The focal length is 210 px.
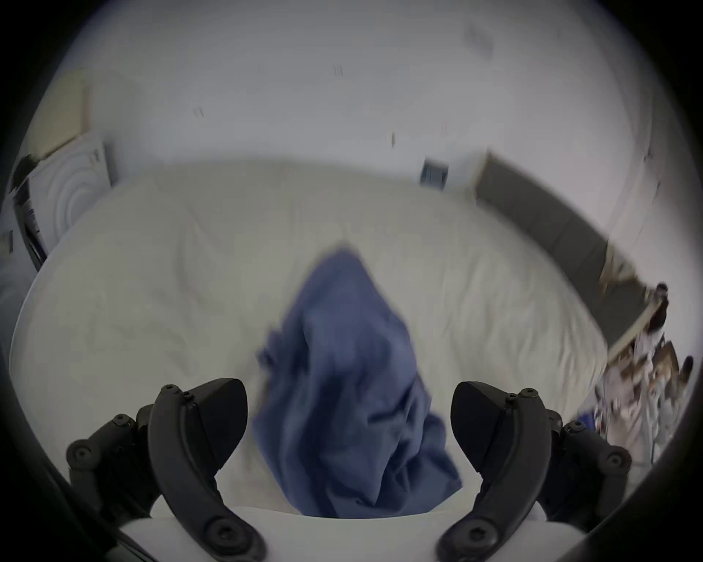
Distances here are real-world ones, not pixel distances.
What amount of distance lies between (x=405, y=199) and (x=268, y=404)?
776mm

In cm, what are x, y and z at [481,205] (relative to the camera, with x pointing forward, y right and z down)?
(102.7, 76.4, -45.6)

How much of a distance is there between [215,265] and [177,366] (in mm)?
181

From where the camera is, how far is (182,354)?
197 mm

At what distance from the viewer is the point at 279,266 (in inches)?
13.50

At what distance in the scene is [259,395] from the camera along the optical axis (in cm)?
20.1

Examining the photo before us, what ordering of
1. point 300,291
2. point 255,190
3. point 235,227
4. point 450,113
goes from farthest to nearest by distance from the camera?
point 450,113, point 255,190, point 235,227, point 300,291

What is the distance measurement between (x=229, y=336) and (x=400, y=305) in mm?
273

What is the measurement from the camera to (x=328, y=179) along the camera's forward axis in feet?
2.324

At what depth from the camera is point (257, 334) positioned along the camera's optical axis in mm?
251

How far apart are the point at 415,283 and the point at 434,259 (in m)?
0.119

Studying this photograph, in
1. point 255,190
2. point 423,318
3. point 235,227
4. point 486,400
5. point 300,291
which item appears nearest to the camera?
point 486,400

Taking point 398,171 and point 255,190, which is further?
point 398,171

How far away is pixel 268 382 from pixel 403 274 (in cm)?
31.2

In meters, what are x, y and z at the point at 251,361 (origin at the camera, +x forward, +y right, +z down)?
(0.225, -0.123, 0.097)

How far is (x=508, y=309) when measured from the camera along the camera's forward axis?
42.6 cm

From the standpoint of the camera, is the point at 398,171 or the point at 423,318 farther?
the point at 398,171

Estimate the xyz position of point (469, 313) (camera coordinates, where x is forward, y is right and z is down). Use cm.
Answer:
(38.3, 24.1, 6.4)

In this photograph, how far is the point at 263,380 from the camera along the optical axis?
0.703 ft

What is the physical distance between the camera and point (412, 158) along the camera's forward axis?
3.209 feet

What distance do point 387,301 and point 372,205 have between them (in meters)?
0.380

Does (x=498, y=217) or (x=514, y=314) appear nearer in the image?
(x=514, y=314)

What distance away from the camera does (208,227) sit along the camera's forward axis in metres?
0.364
